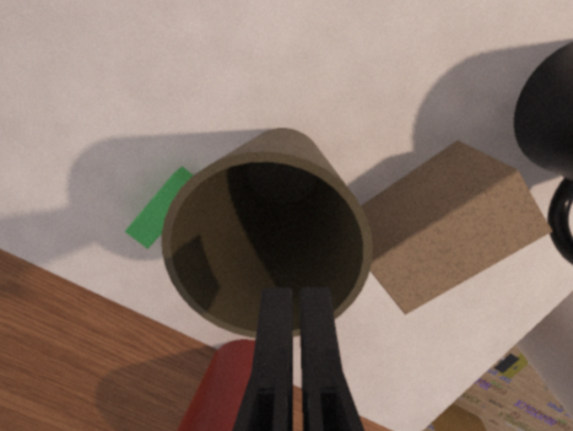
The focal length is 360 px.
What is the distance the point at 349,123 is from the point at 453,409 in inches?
62.19

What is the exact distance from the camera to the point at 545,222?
0.157 m

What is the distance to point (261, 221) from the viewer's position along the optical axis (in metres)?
0.199

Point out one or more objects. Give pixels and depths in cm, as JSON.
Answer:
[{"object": "block", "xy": [157, 210], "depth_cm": 21.5}, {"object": "box", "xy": [449, 224], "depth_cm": 15.9}, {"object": "cup", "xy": [265, 232], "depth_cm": 19.1}]

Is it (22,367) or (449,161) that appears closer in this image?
(449,161)

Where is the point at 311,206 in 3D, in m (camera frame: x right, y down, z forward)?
(0.014, -0.005, 0.204)

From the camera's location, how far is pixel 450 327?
0.851ft

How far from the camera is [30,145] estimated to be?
221mm

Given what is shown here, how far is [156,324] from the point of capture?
27.1cm

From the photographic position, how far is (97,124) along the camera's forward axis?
0.214 meters

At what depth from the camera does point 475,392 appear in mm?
1428

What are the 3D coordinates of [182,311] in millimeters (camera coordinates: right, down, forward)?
(-75, 69, 263)

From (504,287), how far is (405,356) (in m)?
0.086

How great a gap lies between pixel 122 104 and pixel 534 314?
0.993ft

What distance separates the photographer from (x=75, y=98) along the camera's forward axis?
0.209 metres

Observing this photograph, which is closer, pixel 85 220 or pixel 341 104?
pixel 341 104

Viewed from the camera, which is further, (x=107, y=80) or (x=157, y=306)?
(x=157, y=306)

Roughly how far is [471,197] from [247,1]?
146mm
